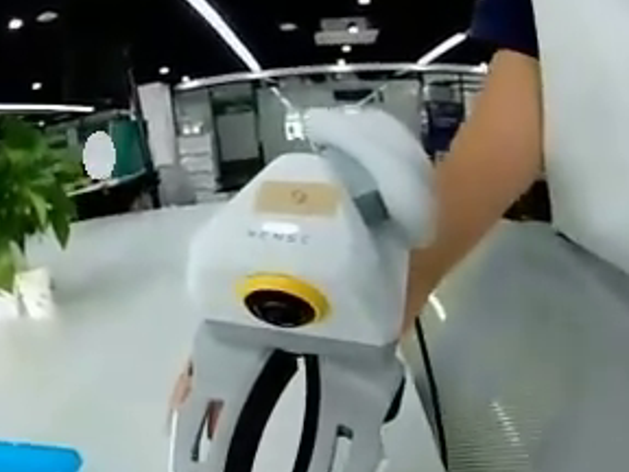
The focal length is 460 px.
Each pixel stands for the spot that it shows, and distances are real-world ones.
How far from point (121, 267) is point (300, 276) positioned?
86.0 cm

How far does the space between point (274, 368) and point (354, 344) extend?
3.8 cm

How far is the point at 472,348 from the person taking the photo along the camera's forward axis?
0.358m

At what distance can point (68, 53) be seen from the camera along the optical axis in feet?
5.429

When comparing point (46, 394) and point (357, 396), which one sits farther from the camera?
point (46, 394)

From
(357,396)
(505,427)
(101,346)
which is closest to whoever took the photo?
(357,396)

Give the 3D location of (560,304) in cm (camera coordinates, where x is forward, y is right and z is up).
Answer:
(30.2, 18.2, -3.9)

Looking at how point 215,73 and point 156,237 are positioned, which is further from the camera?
point 215,73

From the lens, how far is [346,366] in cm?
16.8

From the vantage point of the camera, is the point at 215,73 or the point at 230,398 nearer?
the point at 230,398

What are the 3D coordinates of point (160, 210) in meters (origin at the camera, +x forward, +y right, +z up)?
(1.736, -0.594, 0.110)

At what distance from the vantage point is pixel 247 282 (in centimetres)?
13.6

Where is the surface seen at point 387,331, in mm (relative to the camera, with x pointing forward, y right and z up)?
(153, 25, -31)

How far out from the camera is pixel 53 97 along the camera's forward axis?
4287 millimetres

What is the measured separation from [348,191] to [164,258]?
856 mm

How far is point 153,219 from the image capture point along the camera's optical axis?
1.554 meters

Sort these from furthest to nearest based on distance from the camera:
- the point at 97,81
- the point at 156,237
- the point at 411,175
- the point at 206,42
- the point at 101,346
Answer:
the point at 206,42 → the point at 97,81 → the point at 156,237 → the point at 101,346 → the point at 411,175

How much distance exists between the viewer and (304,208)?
13.5 centimetres

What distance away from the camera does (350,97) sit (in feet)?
17.965

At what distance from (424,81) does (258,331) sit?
235.21 inches

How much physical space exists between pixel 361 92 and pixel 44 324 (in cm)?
534.3

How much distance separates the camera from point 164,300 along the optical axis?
2.195 feet

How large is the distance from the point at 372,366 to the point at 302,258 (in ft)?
0.201
